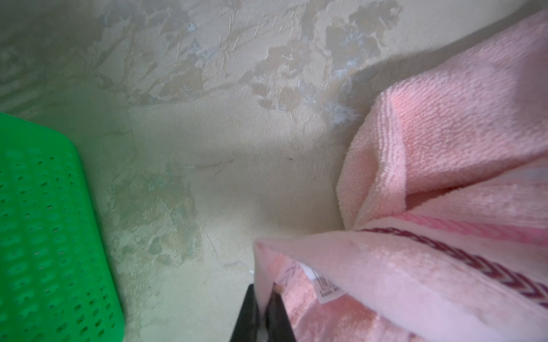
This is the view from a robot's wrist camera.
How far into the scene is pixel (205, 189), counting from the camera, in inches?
6.4 in
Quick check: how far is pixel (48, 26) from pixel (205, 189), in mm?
214 mm
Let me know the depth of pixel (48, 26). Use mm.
183 mm
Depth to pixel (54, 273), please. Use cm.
12.9 cm
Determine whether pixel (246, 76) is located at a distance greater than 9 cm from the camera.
yep
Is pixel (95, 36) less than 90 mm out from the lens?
nope
